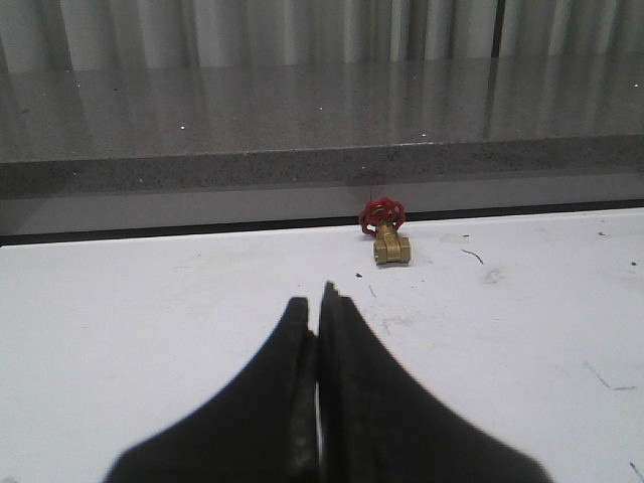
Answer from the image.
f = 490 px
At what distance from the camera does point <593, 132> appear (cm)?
56.6 cm
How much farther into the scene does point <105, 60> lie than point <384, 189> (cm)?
51.9 cm
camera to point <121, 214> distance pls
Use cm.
56.0 cm
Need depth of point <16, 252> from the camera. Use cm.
53.9 cm
